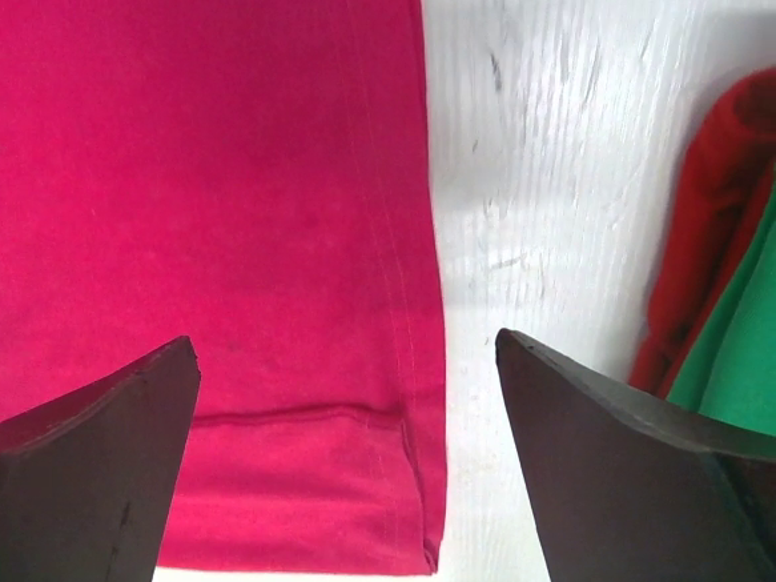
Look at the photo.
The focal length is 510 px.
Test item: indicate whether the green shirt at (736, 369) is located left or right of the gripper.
right
